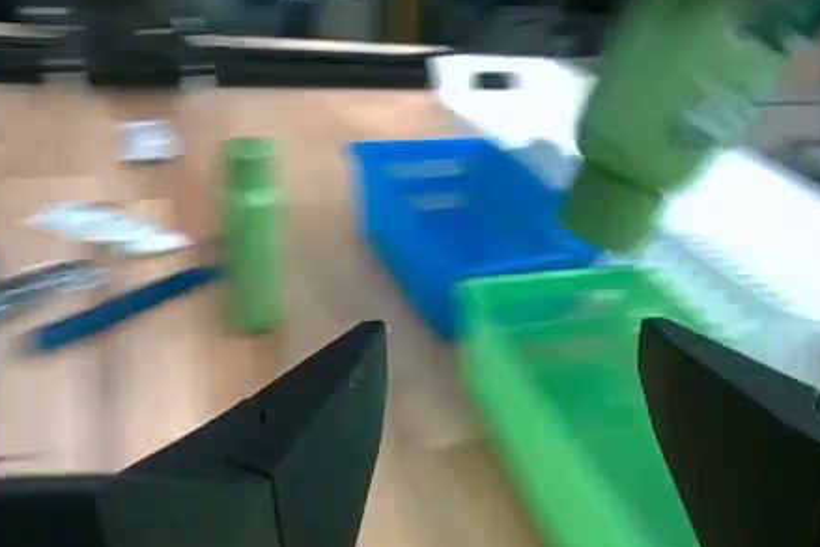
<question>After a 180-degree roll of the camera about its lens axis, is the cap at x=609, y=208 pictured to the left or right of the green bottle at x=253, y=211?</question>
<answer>left</answer>
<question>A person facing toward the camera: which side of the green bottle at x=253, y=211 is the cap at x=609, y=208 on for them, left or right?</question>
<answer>left</answer>
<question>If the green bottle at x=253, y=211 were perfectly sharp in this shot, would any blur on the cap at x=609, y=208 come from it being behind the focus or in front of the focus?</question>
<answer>in front of the focus</answer>
